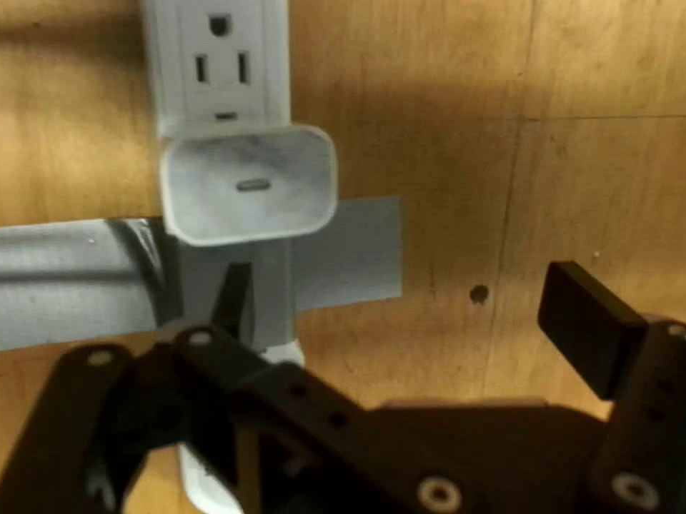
in the picture, is the extension sockets down or up relative to the charging block at column 251, row 203?
a: up
b: down
Answer: a
Is the charging block at column 251, row 203 more than 5.9 centimetres wide from edge to edge?
a: Yes
b: No
Answer: b
Which horizontal direction must the extension sockets itself travel to be centred in the picture?
a: left
b: right
Answer: b
